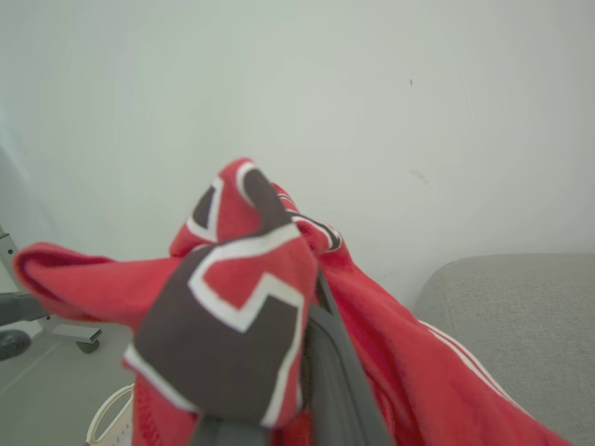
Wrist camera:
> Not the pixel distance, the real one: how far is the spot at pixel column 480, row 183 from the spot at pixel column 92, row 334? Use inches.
40.3 inches
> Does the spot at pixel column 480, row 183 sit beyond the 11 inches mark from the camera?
Yes
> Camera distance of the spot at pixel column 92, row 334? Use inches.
32.2 inches
